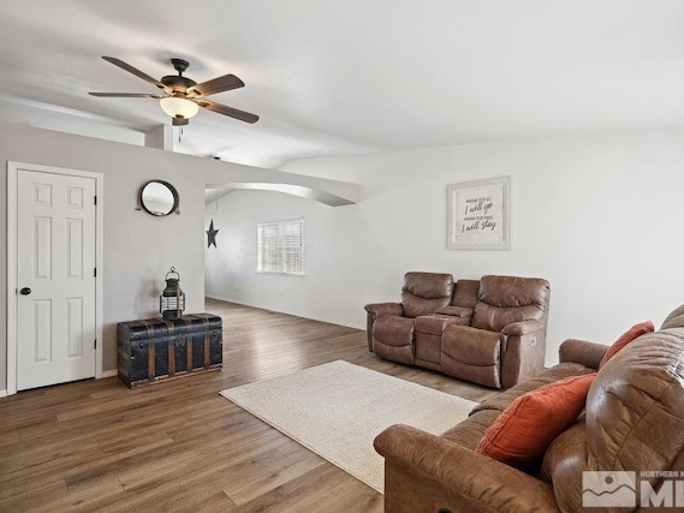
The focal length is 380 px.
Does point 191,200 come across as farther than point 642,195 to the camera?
Yes

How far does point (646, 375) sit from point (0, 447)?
11.5 feet

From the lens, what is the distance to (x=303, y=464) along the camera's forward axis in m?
2.36

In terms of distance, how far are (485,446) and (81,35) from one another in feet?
11.3

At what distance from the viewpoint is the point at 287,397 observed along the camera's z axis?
3.38 meters

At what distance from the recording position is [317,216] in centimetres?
699

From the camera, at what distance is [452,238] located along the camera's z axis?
511 cm

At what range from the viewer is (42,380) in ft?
11.7

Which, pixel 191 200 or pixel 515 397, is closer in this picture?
pixel 515 397

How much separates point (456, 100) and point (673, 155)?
2.13 meters

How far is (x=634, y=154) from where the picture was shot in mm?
3744

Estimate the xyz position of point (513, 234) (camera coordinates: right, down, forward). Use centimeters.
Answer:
(206, -26, 458)

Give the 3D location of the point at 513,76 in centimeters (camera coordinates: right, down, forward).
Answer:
(129, -135, 285)

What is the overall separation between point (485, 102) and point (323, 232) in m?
3.94

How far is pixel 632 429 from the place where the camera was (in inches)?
36.0

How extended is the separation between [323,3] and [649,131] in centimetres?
342

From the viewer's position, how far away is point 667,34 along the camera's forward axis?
216 centimetres

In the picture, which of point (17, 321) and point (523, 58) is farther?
point (17, 321)

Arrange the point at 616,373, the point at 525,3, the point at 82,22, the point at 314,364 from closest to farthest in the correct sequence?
the point at 616,373
the point at 525,3
the point at 82,22
the point at 314,364

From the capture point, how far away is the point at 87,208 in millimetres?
3763

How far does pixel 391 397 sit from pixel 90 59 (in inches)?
146

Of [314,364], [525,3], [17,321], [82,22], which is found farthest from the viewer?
[314,364]

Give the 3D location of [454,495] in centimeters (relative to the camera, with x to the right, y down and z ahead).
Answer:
(37, 78, 124)
